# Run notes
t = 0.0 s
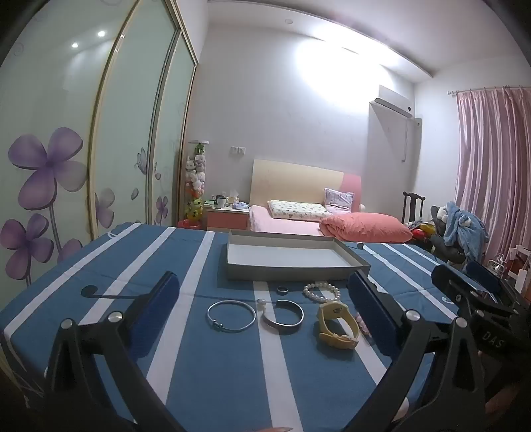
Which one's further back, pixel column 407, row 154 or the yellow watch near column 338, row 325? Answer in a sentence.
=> Measured from the camera, the farther of pixel column 407, row 154 and the yellow watch near column 338, row 325 is pixel column 407, row 154.
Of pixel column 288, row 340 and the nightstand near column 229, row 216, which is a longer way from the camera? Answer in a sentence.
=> In this photo, of pixel column 288, row 340 and the nightstand near column 229, row 216, the more distant one is the nightstand near column 229, row 216.
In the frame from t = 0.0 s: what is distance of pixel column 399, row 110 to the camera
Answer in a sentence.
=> The depth of pixel column 399, row 110 is 2.32 m.
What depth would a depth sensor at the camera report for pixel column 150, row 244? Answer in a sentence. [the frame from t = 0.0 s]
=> From where the picture was taken, pixel column 150, row 244 is about 0.46 m away.
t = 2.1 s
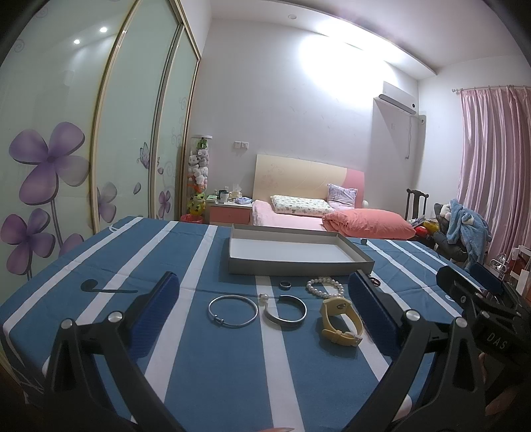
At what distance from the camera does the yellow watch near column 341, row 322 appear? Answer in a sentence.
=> The yellow watch near column 341, row 322 appears at a camera distance of 0.26 m.
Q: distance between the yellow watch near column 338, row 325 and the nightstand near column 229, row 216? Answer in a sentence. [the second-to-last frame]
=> The straight-line distance between the yellow watch near column 338, row 325 and the nightstand near column 229, row 216 is 1.93 m.
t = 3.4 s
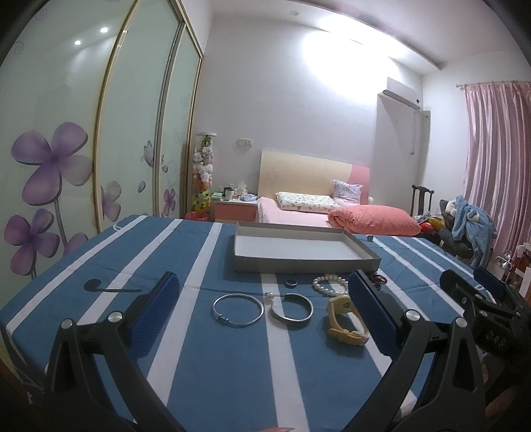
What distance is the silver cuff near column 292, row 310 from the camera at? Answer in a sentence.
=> Judging by eye, the silver cuff near column 292, row 310 is 0.28 m from the camera.
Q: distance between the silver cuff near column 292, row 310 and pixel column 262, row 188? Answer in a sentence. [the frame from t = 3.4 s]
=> The 3D distance between the silver cuff near column 292, row 310 and pixel column 262, row 188 comes to 2.14 m.
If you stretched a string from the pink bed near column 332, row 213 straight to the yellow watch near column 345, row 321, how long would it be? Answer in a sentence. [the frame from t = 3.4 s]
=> In the real scene, the pink bed near column 332, row 213 and the yellow watch near column 345, row 321 are separated by 1.58 m, point to point.
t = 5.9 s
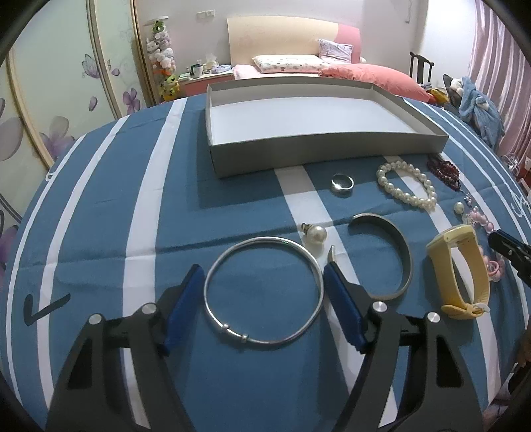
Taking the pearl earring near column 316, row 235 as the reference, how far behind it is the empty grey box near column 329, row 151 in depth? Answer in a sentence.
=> The front-to-back separation from the pearl earring near column 316, row 235 back to the empty grey box near column 329, row 151 is 0.05 m.
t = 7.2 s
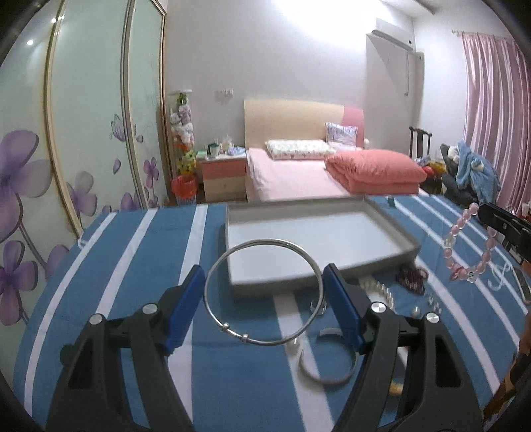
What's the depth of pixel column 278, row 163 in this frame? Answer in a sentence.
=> The depth of pixel column 278, row 163 is 1.74 m.
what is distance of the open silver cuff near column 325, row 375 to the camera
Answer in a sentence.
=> The z-distance from the camera to the open silver cuff near column 325, row 375 is 0.16 m.
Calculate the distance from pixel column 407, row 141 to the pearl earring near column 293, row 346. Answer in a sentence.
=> distance from pixel column 407, row 141 to the pearl earring near column 293, row 346 is roughly 3.36 m
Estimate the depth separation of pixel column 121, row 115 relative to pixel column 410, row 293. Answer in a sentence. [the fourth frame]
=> The depth of pixel column 121, row 115 minus the depth of pixel column 410, row 293 comes out to 0.93 m.
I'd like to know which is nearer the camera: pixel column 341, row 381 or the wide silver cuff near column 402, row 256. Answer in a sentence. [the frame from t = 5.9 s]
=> Looking at pixel column 341, row 381 and the wide silver cuff near column 402, row 256, what sits nearer the lens is pixel column 341, row 381.
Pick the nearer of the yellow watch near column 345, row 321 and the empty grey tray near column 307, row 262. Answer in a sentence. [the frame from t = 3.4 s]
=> Looking at the yellow watch near column 345, row 321 and the empty grey tray near column 307, row 262, what sits nearer the lens is the yellow watch.
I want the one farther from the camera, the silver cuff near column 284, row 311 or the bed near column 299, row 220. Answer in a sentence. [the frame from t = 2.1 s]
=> Comparing the silver cuff near column 284, row 311 with the bed near column 299, row 220, the object at greater depth is the bed.
